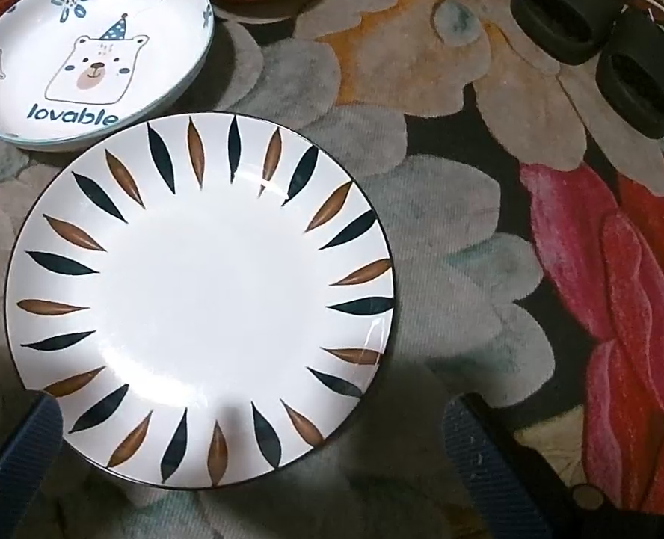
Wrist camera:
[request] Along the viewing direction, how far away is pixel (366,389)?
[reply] around 207 millimetres
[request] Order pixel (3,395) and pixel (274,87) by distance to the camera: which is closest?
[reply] pixel (3,395)
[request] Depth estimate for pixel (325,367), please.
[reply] around 227 millimetres
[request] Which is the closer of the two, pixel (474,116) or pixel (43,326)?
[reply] pixel (43,326)
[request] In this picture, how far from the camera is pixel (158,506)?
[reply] around 200 millimetres
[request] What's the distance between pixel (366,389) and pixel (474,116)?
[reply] around 220 millimetres
